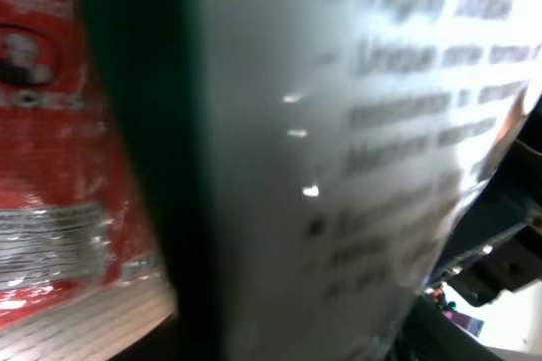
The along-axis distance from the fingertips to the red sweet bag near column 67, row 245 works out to 2.5 centimeters.
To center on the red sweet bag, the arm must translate left.
